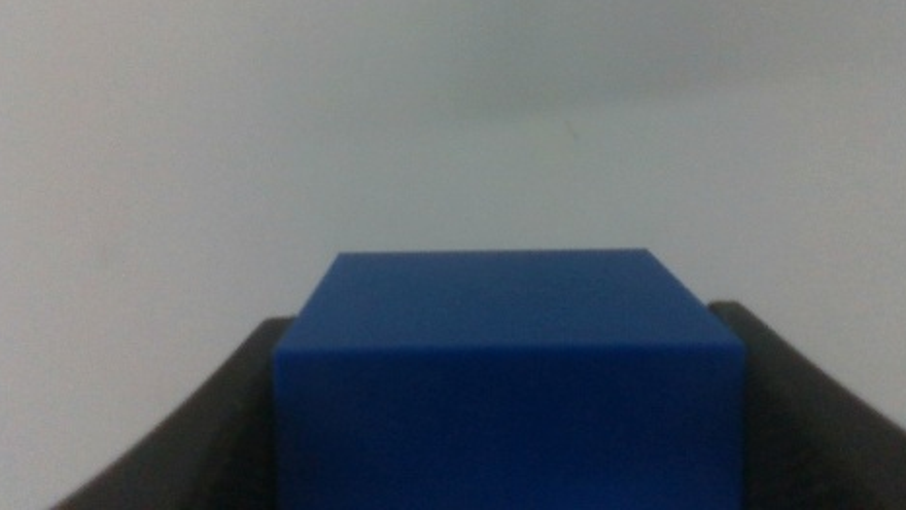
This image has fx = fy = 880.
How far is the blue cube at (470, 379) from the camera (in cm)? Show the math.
True size ≈ 5.4 cm
Edge pixels: (275, 379), (741, 379)
Apparent size = 741 − 275 = 466 px
Distance = focal length × true size ÷ apparent size = 880 × 5.4 ÷ 466 = 10.2 cm
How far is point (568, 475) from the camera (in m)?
0.10
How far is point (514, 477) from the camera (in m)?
0.10
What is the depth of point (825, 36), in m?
0.23
